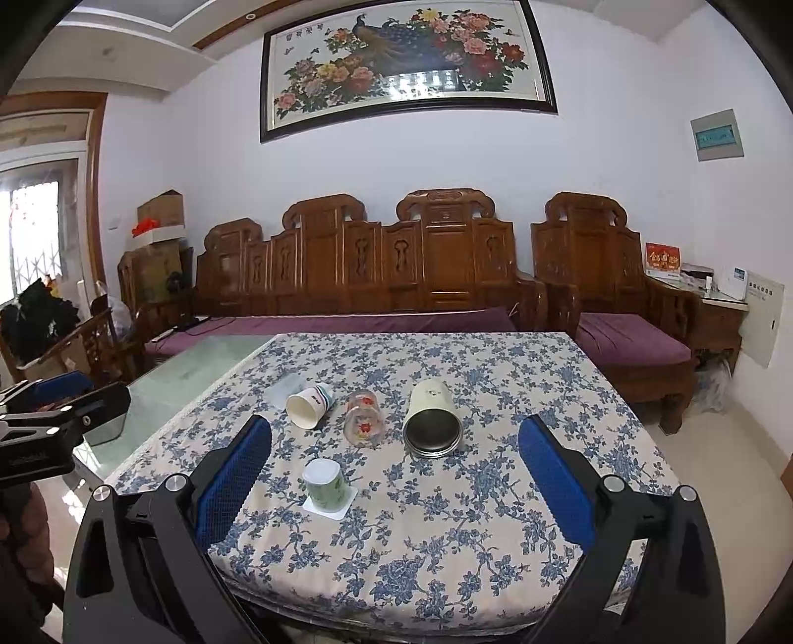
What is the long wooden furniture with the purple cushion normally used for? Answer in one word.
sitting
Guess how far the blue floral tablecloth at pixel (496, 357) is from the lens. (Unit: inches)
That's 30.3 inches.
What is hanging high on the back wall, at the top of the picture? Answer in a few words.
a framed peacock and flower picture
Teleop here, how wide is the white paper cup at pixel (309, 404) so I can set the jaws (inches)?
Something like 2.6 inches.
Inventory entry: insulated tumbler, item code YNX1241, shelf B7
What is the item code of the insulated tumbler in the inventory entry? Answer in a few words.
YNX1241
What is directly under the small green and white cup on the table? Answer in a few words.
a white square coaster
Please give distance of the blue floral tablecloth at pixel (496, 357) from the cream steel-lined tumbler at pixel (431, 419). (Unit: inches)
I'd say 14.5 inches.
